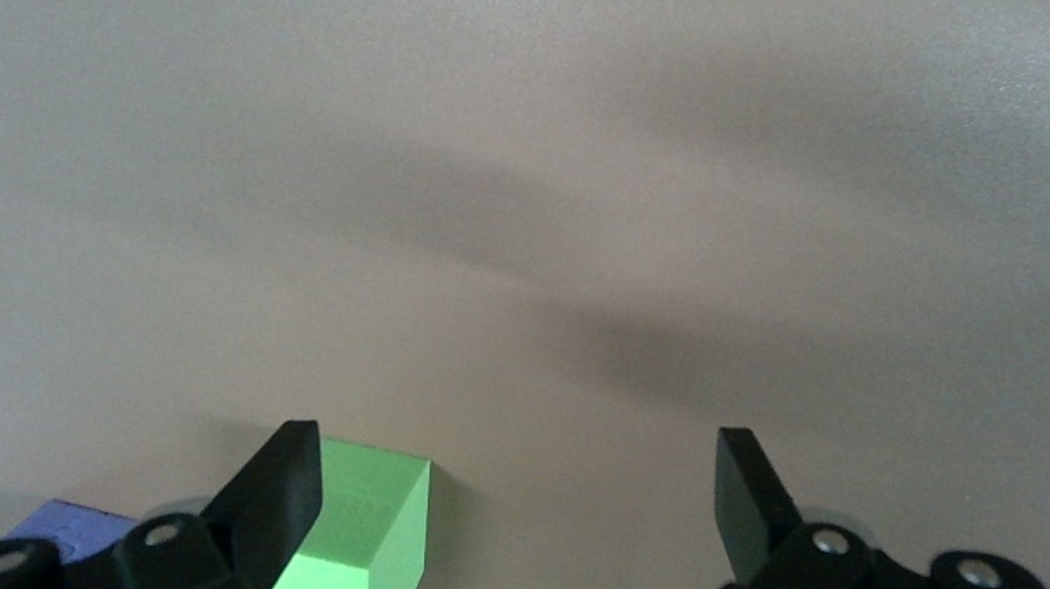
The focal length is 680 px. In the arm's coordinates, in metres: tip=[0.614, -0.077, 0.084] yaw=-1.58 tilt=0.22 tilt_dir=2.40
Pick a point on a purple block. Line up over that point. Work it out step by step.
Purple block: pixel (79, 529)
Going straight down, the gripper lands at: (570, 312)
Error right in the image ≈ -0.233 m
Error up in the image ≈ -0.120 m
Image right, in the arm's axes = (cos(yaw), sin(yaw)) = (cos(-1.58), sin(-1.58)) = (-0.009, -1.000)
Image up, in the arm's axes = (-sin(yaw), cos(yaw)) = (1.000, -0.009)
Move = error right × image right + error up × image up = -0.233 × (-0.009, -1.000) + (-0.120) × (1.000, -0.009) = (-0.118, 0.234) m
New position = tip + move = (0.614, -0.077) + (-0.118, 0.234) = (0.496, 0.157) m
Length of the move = √((-0.118)² + 0.234²) = 0.262 m
Lined up before moving (within 0.02 m)? 0.262 ≥ 0.02, so no
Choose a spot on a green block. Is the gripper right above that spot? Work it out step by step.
Green block: pixel (357, 563)
Going straight down, the gripper lands at: (570, 312)
Error right in the image ≈ -0.067 m
Error up in the image ≈ -0.074 m
Image right, in the arm's axes = (cos(yaw), sin(yaw)) = (cos(-1.58), sin(-1.58)) = (-0.009, -1.000)
Image up, in the arm's axes = (-sin(yaw), cos(yaw)) = (1.000, -0.009)
Move = error right × image right + error up × image up = -0.067 × (-0.009, -1.000) + (-0.074) × (1.000, -0.009) = (-0.073, 0.068) m
New position = tip + move = (0.614, -0.077) + (-0.073, 0.068) = (0.541, -0.009) m
Length of the move = √((-0.073)² + 0.068²) = 0.100 m
Lined up (within 0.02 m)? 0.100 ≥ 0.02, so no
